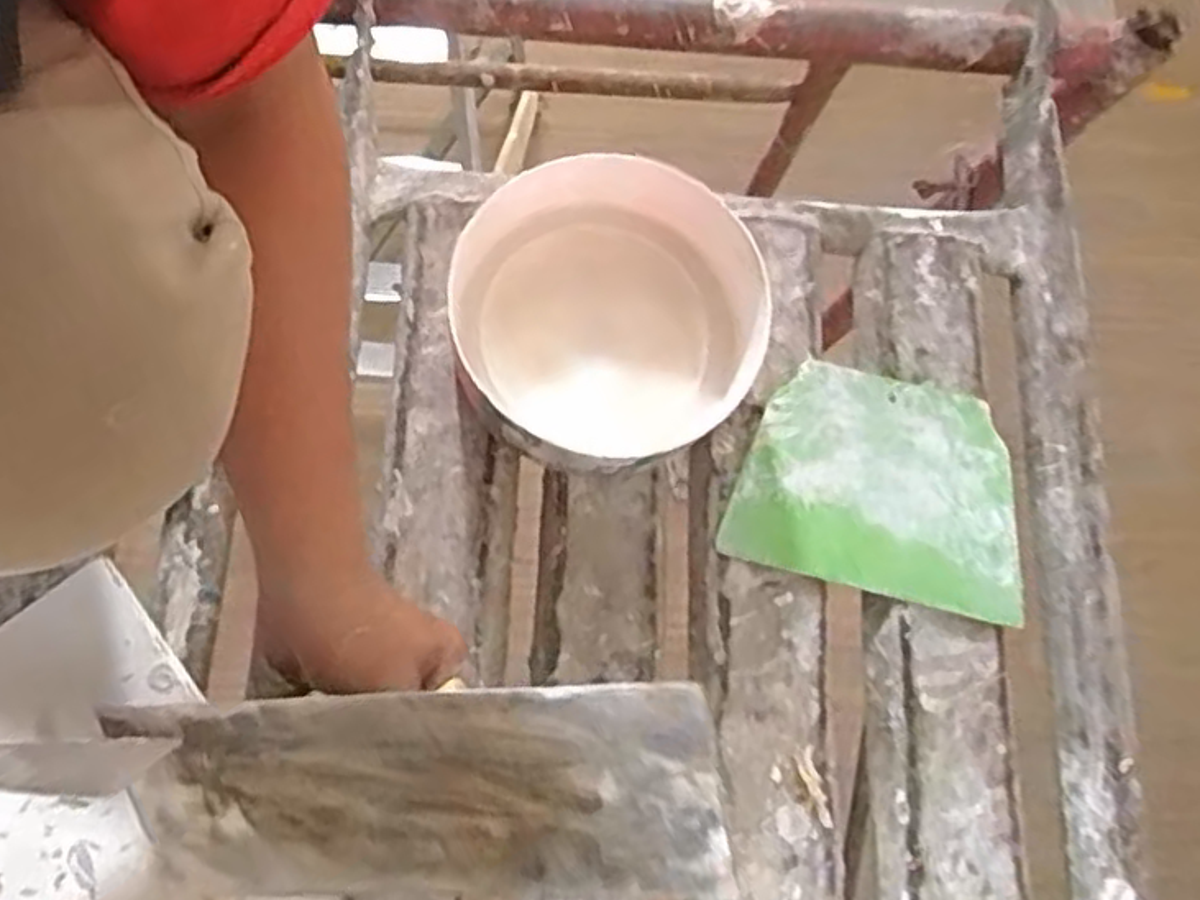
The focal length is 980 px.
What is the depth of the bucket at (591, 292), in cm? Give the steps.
Edge pixels: (447, 311), (773, 311)
True size ≈ 19.9 cm
Size in the image = 773 - 447 = 326 px
Distance = focal length * true size / size in the image = 980 * 19.9 / 326 = 59.8 cm
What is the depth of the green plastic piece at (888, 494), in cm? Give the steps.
Edge pixels: (720, 520), (1024, 600)
True size ≈ 18.6 cm
Size in the image = sqrt((1024 - 720)^2 + (600 - 520)^2) = 314 px
Distance = focal length * true size / size in the image = 980 * 18.6 / 314 = 58.1 cm
